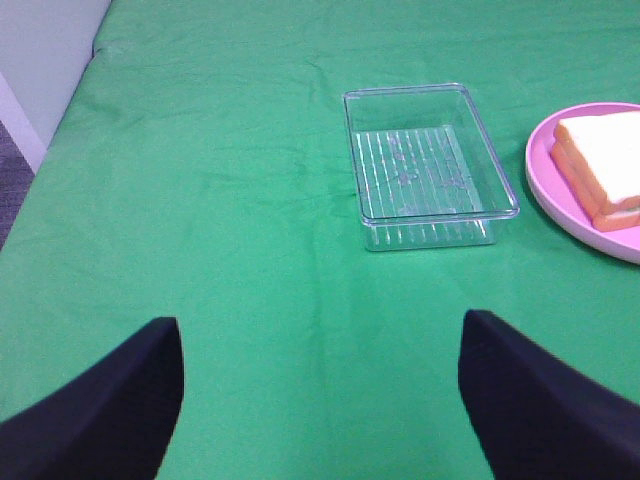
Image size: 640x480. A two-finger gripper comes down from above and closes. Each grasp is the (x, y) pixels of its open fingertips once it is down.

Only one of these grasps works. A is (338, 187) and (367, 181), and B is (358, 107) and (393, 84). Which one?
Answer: A

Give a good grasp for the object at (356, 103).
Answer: [[458, 168], [502, 160]]

